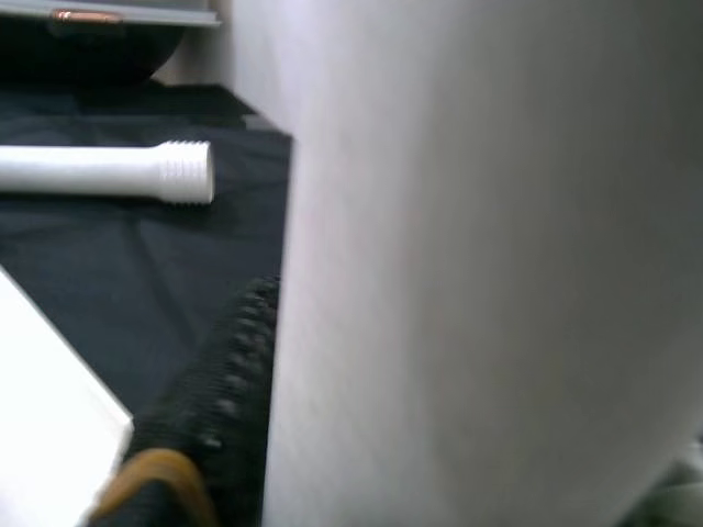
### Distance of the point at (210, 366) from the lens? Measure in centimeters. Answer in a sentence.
The point at (210, 366) sits 6.4 centimeters from the camera.

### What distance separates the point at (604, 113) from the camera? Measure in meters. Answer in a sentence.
From where the picture was taken, the point at (604, 113) is about 0.041 meters away.

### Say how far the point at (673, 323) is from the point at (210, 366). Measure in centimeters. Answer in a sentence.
The Euclidean distance from the point at (673, 323) to the point at (210, 366) measures 5.9 centimeters.

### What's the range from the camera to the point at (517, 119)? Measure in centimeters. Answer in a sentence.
From the lens, the point at (517, 119) is about 4.2 centimeters away.

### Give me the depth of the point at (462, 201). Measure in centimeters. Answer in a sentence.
From the lens, the point at (462, 201) is about 4.5 centimeters away.

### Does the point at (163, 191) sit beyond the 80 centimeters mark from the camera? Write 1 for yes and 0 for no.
0

